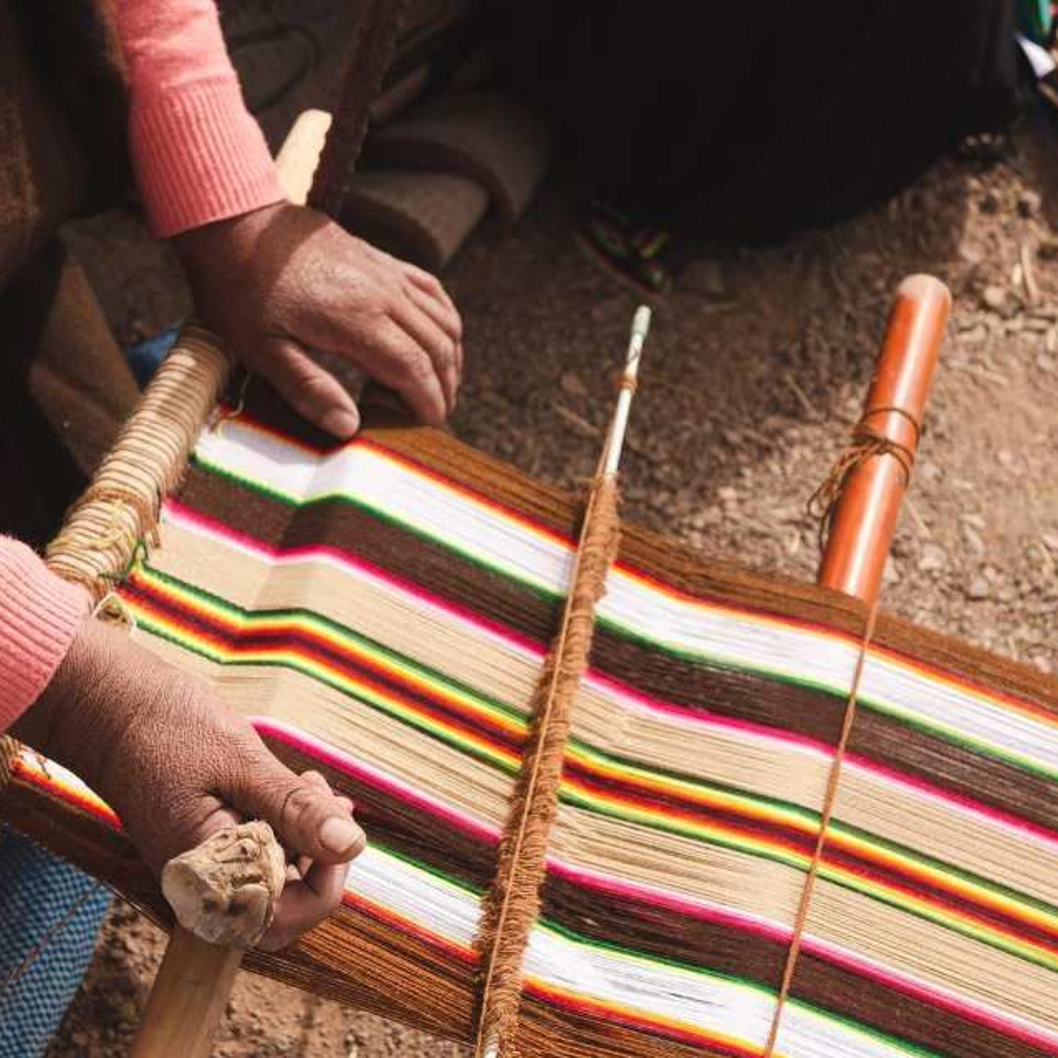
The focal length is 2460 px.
The distance from the camera to the beige cord wrapping near (141, 467) is 111.0 centimetres.
The beige cord wrapping near (141, 467) is roughly 3.3 centimetres across.
The distance from the beige cord wrapping near (141, 467) to the thin metal rod near (625, 389) is 24.1 centimetres.
